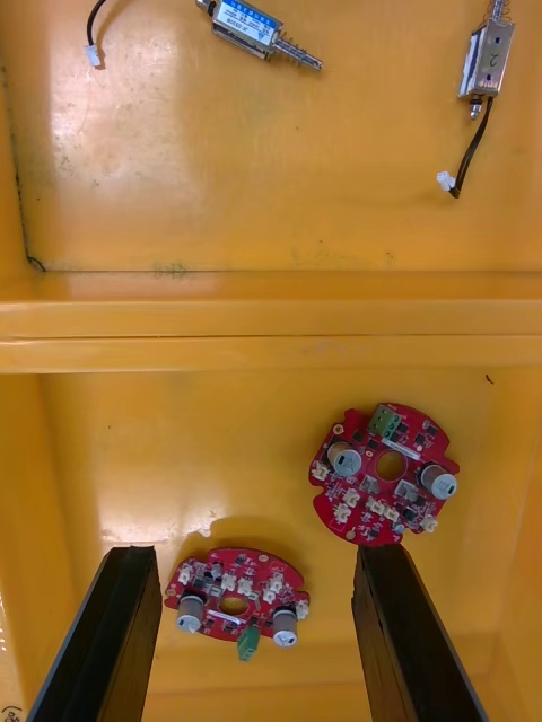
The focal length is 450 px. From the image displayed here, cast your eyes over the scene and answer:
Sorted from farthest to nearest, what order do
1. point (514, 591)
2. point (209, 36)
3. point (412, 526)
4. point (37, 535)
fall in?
point (514, 591)
point (412, 526)
point (37, 535)
point (209, 36)

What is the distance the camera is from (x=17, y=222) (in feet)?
0.73

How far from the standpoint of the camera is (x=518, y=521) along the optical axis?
0.30 metres

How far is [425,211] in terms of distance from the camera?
9.31 inches

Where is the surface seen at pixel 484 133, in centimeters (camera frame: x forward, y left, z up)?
(22.7, -11.6, 11.2)

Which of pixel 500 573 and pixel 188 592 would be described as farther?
pixel 500 573

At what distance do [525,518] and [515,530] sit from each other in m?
0.01

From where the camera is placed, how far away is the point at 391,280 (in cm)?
22.5

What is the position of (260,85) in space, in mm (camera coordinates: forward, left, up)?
(215, 0, 130)

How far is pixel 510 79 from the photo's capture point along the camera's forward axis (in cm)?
22.0

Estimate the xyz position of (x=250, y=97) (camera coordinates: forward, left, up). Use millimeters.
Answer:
(217, 5, 124)

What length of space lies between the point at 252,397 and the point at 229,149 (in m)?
0.14

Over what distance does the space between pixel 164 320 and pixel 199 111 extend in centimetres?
11.2

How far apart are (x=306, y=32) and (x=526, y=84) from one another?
114 mm

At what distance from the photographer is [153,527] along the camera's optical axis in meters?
0.28

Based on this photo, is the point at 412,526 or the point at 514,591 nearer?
the point at 412,526

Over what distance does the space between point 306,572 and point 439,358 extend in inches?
7.38

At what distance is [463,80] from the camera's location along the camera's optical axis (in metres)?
0.21

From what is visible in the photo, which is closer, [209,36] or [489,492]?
[209,36]

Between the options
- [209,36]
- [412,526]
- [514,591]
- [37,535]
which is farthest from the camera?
[514,591]

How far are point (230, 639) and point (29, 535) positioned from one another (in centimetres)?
15.9

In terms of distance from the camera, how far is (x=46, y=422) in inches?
10.10

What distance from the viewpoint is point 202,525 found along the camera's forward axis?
28.3cm
